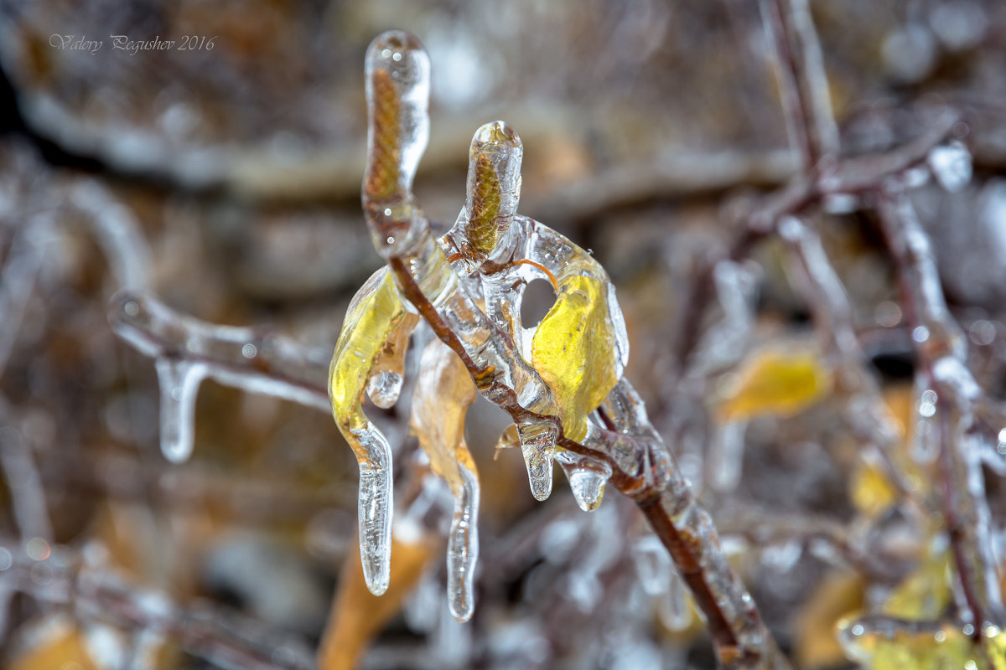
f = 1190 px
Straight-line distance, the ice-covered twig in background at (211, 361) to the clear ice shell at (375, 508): 2.4 inches.
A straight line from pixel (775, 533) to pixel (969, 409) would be 1.6 inches long.
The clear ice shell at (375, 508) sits 6.1 inches from the camera.
